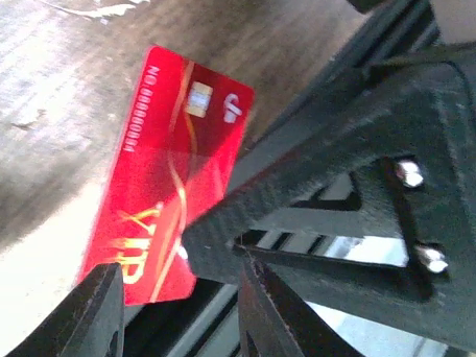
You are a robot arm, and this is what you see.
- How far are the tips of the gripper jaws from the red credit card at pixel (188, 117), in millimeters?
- 60 millimeters
